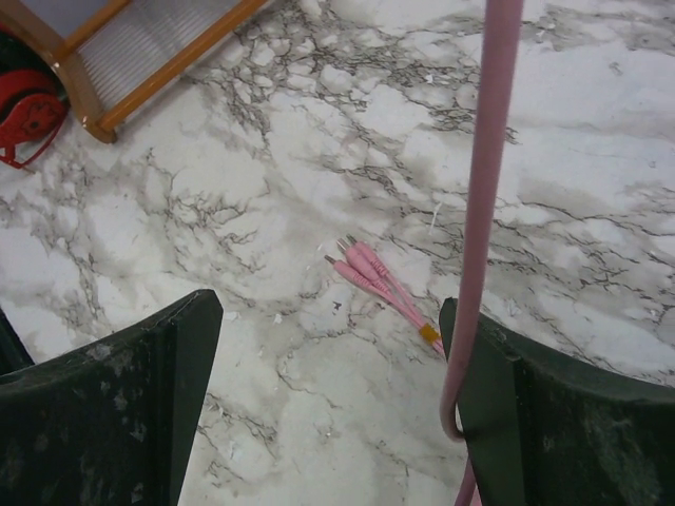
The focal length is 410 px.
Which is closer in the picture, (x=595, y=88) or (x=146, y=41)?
(x=595, y=88)

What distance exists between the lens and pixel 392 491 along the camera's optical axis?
0.243 metres

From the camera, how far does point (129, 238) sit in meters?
0.384

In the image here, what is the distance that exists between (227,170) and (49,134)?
0.275m

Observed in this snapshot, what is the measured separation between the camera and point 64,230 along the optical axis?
0.420 metres

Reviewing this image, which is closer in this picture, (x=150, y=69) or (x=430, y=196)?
(x=430, y=196)

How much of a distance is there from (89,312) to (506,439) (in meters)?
0.386

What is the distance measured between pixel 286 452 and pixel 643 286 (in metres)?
0.240

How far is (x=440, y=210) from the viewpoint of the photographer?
29.1cm

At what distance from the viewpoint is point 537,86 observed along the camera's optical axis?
0.297m

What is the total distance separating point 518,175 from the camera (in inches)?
11.02

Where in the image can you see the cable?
(487, 190)

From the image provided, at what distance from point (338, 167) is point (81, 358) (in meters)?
0.263

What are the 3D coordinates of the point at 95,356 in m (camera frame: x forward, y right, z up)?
(0.093, -0.056, -0.023)

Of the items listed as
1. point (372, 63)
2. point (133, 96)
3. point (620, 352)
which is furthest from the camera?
point (133, 96)

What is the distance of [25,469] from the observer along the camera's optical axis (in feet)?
0.205

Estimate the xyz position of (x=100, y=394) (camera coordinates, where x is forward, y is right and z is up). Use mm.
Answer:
(80, -47, -27)

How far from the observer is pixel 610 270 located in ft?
0.796

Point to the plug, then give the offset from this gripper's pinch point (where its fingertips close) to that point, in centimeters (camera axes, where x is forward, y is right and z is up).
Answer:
[380,283], offset (13.7, 3.3, 0.1)
